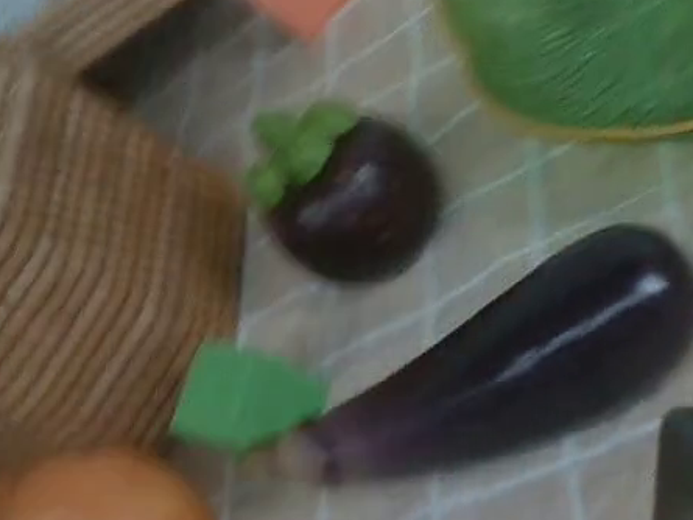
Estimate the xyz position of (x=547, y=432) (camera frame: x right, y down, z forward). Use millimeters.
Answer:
(56, 48, 400)

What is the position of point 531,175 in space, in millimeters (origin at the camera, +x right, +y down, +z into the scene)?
(60, -28, 463)

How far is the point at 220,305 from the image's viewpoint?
0.546 meters

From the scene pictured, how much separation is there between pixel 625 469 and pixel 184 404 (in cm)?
15.9

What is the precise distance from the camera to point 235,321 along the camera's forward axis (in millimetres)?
549

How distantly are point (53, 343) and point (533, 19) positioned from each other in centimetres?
20.5

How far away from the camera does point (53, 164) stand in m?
0.501

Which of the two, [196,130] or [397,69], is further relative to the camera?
[196,130]

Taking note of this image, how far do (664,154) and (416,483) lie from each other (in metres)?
0.123

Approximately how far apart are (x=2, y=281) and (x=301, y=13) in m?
0.197

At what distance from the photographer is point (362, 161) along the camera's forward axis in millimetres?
470

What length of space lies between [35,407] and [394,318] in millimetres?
145

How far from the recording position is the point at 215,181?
57.1 centimetres

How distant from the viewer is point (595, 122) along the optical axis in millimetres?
411

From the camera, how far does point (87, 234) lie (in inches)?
19.99

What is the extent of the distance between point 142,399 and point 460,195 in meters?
0.148

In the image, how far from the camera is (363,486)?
0.442 meters

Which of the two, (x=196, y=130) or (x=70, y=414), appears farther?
(x=196, y=130)

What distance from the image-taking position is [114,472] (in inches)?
18.41

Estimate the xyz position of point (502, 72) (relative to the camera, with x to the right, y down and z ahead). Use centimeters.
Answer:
(4.8, -5.9, 43.9)
